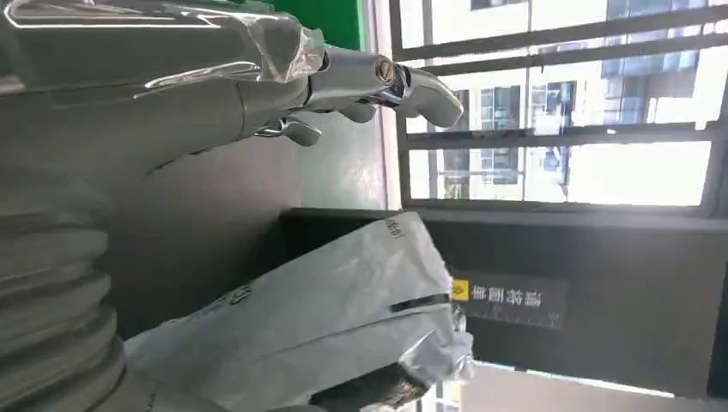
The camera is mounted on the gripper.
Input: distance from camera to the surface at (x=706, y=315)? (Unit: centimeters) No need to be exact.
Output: 30 cm
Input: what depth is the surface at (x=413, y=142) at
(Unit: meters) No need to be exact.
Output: 2.62 m
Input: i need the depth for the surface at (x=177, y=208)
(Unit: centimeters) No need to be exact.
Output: 31 cm
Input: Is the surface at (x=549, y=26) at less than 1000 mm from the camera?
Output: no
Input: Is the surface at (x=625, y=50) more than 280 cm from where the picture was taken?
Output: no
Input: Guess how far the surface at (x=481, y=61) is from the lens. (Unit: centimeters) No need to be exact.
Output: 232 cm
